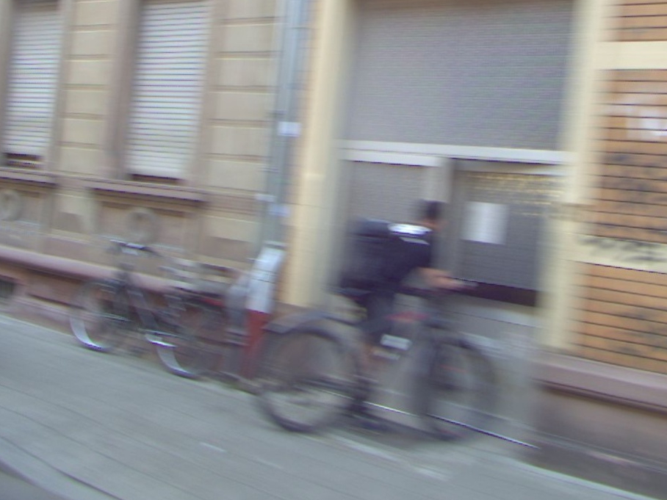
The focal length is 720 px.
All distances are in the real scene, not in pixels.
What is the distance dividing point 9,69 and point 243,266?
426 cm

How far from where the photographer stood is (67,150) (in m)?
7.75

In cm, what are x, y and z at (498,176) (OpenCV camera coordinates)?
(127, -55, 557)

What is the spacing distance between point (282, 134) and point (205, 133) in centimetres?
91

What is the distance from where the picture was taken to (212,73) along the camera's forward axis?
6.69 metres

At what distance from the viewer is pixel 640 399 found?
456cm

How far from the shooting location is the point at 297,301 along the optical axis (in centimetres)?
607

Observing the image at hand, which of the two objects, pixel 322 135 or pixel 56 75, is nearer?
pixel 322 135

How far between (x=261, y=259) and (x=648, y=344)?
3.08 m

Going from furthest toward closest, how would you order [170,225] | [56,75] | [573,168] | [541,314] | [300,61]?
[56,75] → [170,225] → [300,61] → [541,314] → [573,168]

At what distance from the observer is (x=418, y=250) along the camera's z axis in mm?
5227

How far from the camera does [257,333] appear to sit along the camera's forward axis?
19.8 ft

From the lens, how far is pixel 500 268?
5.54 metres

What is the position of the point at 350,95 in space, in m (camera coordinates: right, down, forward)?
(0.16, -1.31, 6.39)

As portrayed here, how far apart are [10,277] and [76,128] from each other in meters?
1.77

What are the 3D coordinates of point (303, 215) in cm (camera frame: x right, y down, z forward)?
(-25, -28, 609)

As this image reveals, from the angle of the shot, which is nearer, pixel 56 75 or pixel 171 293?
pixel 171 293

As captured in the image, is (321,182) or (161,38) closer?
(321,182)

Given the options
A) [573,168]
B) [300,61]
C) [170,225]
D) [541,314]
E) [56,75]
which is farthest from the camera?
[56,75]

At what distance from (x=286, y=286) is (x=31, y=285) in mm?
3310

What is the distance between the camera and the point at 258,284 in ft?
20.0

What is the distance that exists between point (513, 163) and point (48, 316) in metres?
5.02

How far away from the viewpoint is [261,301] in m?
6.03
